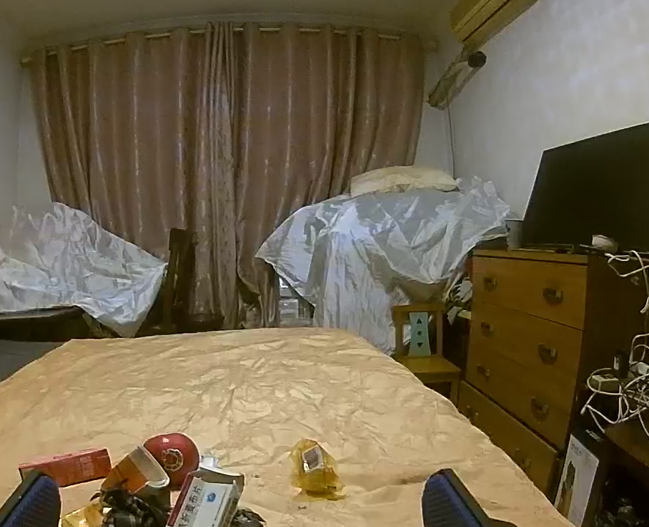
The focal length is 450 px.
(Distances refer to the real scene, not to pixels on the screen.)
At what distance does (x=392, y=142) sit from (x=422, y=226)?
94.4 cm

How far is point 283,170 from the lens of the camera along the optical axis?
2766 mm

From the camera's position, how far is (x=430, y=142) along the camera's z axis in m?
2.99

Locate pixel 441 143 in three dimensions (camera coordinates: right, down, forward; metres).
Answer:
(0.826, -0.848, 3.000)

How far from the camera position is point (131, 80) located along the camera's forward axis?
101.33 inches

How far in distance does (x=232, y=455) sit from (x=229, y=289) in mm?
2121

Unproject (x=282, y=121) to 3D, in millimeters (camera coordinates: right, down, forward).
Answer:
(-234, -907, 2756)

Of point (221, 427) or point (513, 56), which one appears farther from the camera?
point (513, 56)

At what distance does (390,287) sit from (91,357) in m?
1.41

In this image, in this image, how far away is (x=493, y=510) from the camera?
1.438 feet

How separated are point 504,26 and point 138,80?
2.21m

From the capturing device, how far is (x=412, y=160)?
295.8 cm

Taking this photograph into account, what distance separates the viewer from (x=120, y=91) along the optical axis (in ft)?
8.41

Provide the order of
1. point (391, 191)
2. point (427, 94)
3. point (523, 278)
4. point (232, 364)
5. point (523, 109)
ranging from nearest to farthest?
point (232, 364), point (523, 278), point (523, 109), point (391, 191), point (427, 94)

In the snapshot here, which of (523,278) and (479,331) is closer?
(523,278)

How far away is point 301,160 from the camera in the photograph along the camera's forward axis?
279.0 cm

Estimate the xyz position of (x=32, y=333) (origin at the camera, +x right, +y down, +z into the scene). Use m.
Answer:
(-1.208, 0.256, 1.576)

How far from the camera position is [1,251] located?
1.89 metres

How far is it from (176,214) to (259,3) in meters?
1.51

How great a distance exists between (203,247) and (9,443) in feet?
6.90

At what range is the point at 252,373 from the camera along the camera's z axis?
1.05 meters

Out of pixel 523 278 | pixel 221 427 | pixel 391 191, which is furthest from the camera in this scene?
pixel 391 191
